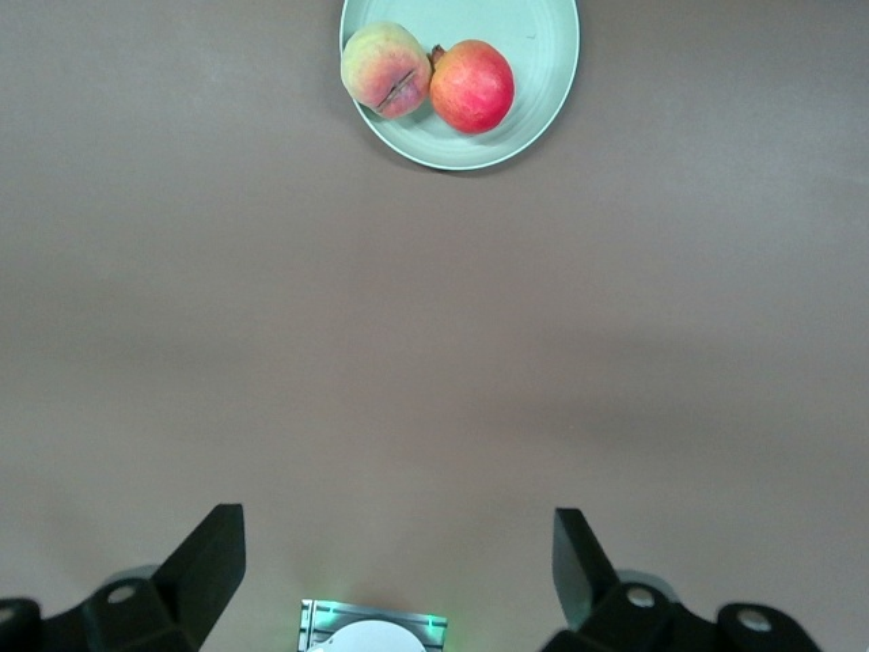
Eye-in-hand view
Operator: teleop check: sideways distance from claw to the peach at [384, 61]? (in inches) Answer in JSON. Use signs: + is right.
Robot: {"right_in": -1.3}
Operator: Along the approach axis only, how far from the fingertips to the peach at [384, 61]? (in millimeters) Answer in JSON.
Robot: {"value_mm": 332}
